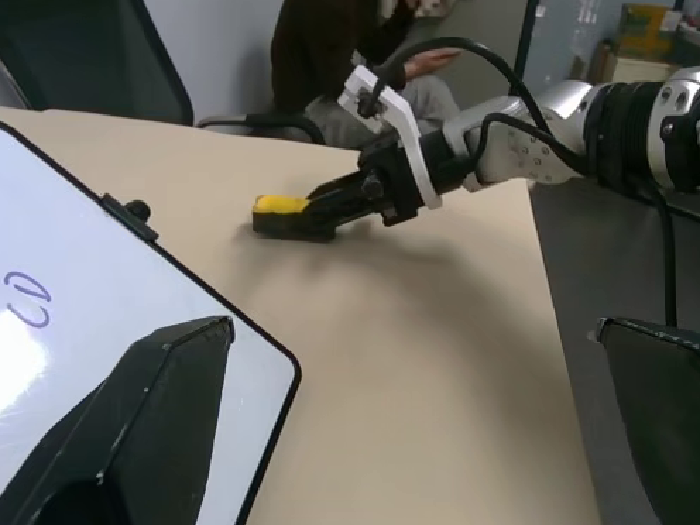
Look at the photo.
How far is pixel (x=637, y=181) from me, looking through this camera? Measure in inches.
Approximately 13.0 inches.
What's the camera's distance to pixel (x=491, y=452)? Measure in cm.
Approximately 28.4 centimetres.
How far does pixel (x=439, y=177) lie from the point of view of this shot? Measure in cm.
Approximately 40.8 centimetres.
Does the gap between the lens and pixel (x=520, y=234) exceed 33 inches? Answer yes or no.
No.
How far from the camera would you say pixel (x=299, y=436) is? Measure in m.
Approximately 0.280 metres.
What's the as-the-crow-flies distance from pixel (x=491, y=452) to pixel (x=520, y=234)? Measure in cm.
Approximately 25.1 centimetres.
